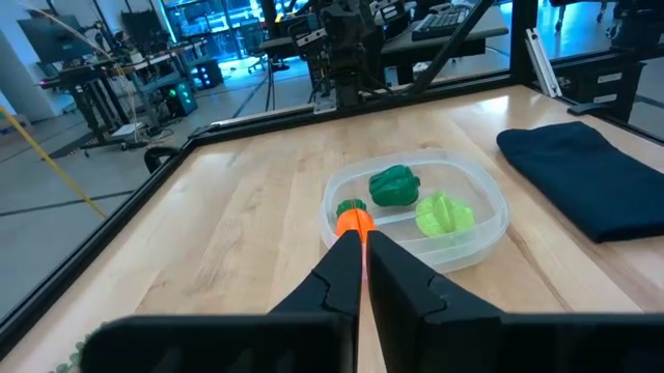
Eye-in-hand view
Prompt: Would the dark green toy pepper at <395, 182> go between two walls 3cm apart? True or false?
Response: False.

